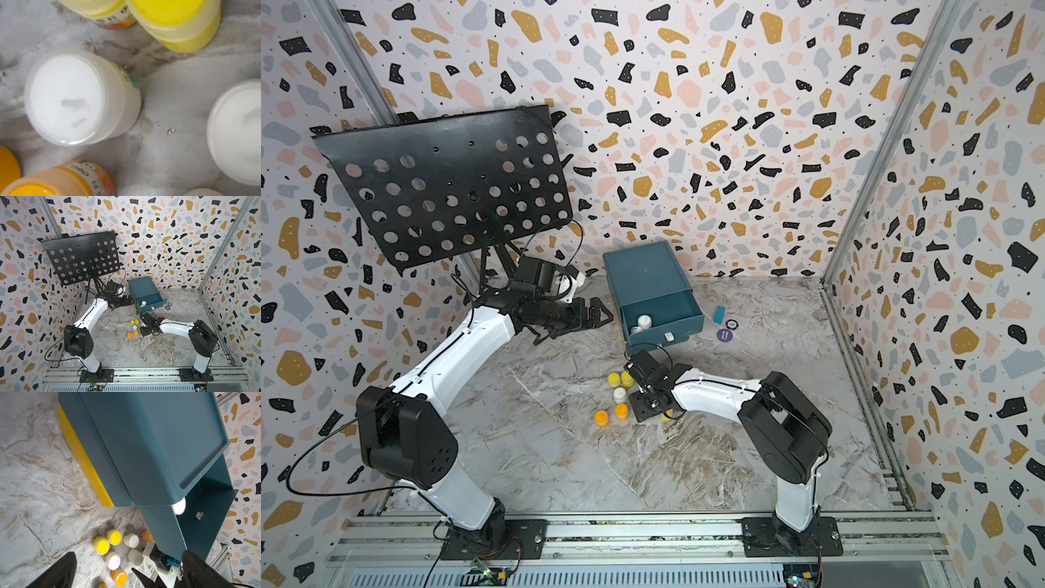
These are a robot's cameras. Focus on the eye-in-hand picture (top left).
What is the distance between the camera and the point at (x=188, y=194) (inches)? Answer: 4 inches.
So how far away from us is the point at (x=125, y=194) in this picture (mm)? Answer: 125 millimeters.
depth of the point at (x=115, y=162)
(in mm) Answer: 127 millimeters.
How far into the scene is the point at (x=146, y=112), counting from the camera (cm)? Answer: 12 centimeters.
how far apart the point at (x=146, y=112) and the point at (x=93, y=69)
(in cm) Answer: 4 centimeters.
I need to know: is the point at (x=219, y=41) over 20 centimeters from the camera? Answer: No.
